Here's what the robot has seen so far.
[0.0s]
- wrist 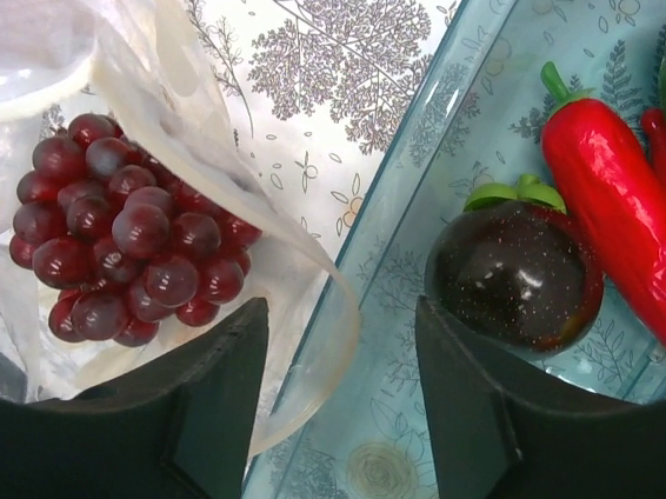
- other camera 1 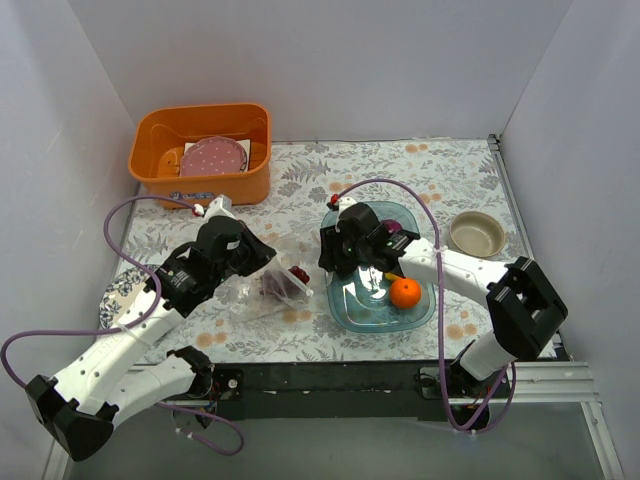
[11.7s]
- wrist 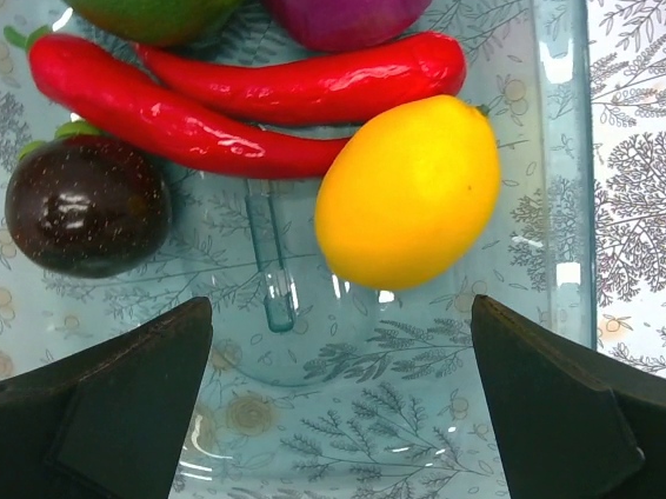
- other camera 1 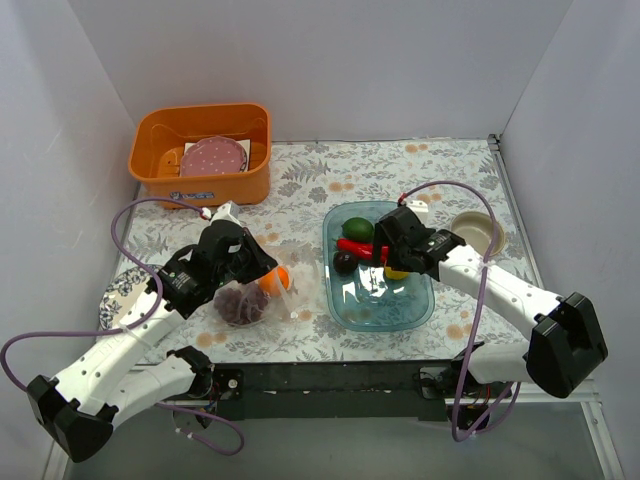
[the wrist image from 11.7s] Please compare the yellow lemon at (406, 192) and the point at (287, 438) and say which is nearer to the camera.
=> the yellow lemon at (406, 192)
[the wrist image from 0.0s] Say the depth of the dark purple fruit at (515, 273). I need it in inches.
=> 6.1 inches
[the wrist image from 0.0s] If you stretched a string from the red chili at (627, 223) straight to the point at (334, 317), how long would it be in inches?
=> 4.3 inches
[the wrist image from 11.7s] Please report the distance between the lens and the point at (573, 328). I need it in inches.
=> 9.3 inches
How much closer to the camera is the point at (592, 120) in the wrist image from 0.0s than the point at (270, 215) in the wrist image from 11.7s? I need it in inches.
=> 3.0 inches
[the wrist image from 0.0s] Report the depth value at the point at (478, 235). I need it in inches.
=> 6.4 inches
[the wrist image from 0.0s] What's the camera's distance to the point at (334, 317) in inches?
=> 6.5 inches
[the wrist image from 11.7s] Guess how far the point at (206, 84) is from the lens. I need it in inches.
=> 7.6 inches
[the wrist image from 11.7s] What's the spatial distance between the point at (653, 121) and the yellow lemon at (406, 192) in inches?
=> 5.3 inches
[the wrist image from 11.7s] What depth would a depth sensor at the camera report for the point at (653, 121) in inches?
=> 8.2 inches
